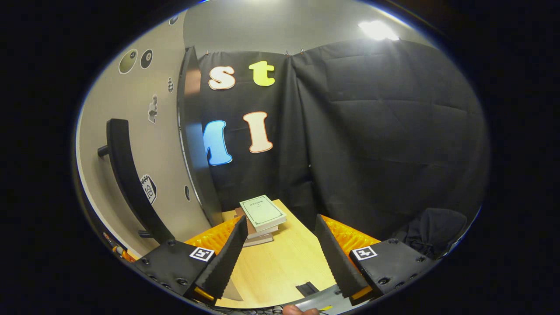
The spot at pixel (363, 230) and the spot at pixel (209, 222) differ in depth, and the closer of them is the spot at pixel (209, 222).
The actual distance between the spot at pixel (209, 222) and the spot at pixel (215, 139) is close to 0.567 m.
The range from the camera to the spot at pixel (272, 156) is 1.032 m.
The distance of the spot at pixel (267, 218) from the spot at pixel (360, 121) is about 0.750 m.
Of the spot at pixel (215, 139) and the spot at pixel (220, 241), the more remote from the camera is the spot at pixel (215, 139).
The spot at pixel (360, 121) is at a depth of 0.659 m.
The distance from the spot at pixel (220, 241) to the spot at pixel (272, 156) is 0.949 m.
